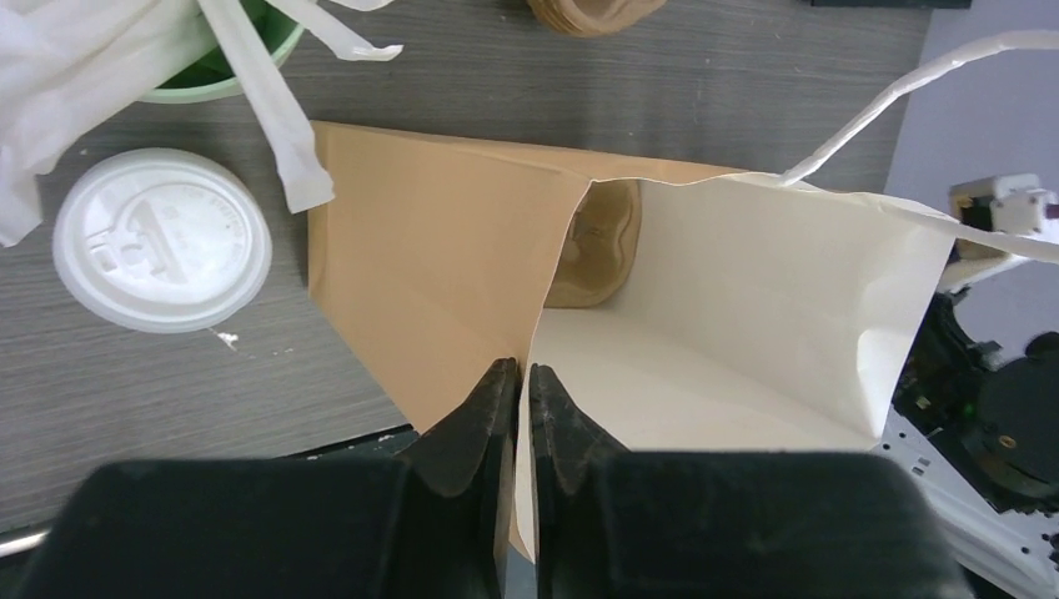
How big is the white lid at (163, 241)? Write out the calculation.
Actual size: about 9.5 cm
Edge pixels: (134, 329), (192, 155)
Apparent size = sqrt((192 - 134)^2 + (329 - 155)^2) = 183 px
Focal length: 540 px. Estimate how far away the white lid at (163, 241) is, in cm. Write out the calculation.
Distance = focal length * actual size / apparent size = 540 * 9.5 / 183 = 28.0 cm
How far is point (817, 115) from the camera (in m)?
0.587
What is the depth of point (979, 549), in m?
0.451
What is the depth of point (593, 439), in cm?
8.7
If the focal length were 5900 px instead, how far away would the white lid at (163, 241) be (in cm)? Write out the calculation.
Distance = focal length * actual size / apparent size = 5900 * 9.5 / 183 = 306.3 cm
